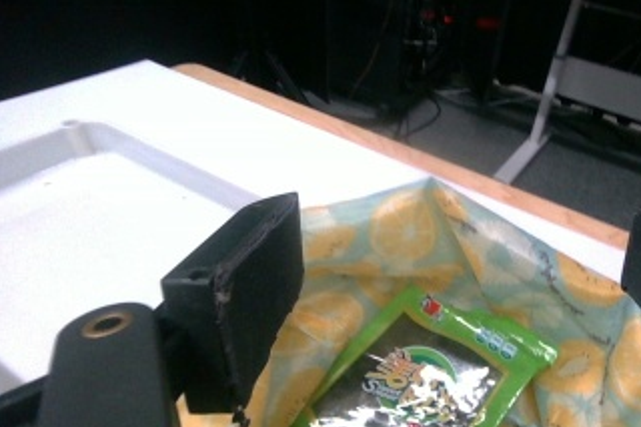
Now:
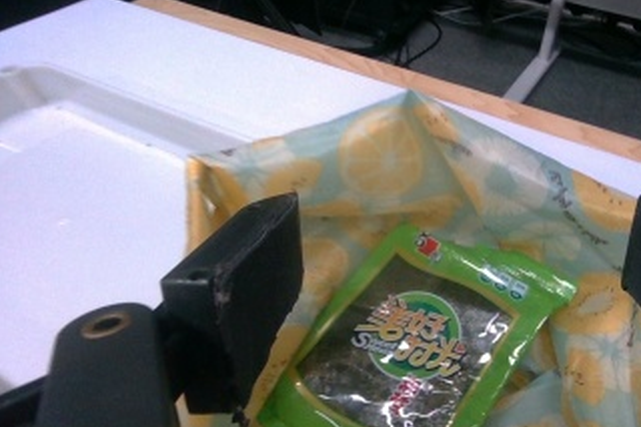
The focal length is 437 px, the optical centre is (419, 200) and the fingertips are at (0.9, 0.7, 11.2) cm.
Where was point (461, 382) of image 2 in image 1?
out of view
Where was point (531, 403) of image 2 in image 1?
out of view
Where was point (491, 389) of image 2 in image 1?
out of view
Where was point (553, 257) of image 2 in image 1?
[539, 324]
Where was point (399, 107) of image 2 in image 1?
[421, 190]
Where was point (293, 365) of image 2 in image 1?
[310, 404]
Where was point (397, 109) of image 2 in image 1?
[419, 192]
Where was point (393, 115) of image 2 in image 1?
[416, 196]
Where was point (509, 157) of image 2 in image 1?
[507, 237]
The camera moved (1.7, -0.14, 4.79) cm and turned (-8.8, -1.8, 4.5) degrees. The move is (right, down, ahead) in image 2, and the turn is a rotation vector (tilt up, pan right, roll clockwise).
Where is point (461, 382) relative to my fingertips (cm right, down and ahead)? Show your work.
In image 1: out of view, so can't triangulate
Depth by eye ≈ 21.6 cm
Right of the camera = (x − centre x) × depth ÷ focal length = (461 − 419) × 21.6 ÷ 437 = 2.1 cm
Down from the camera = (y − centre y) × depth ÷ focal length = (382 − 200) × 21.6 ÷ 437 = 9.0 cm
From the fingertips = (right, down, depth) − fingertips = (2.1, 9.0, 21.6) − (0.9, 0.7, 11.2) = (1.2, 8.3, 10.4) cm
Is that point where the fingertips would close? no
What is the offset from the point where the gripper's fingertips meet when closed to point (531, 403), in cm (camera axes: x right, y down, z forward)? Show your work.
In image 1: out of view, so can't triangulate
Depth by eye ≈ 21.1 cm
Right of the camera = (x − centre x) × depth ÷ focal length = (531 − 419) × 21.1 ÷ 437 = 5.4 cm
Down from the camera = (y − centre y) × depth ÷ focal length = (403 − 200) × 21.1 ÷ 437 = 9.8 cm
From the fingertips = (right, down, depth) − fingertips = (5.4, 9.8, 21.1) − (0.9, 0.7, 11.2) = (4.5, 9.1, 9.9) cm
Is that point where the fingertips would close? no
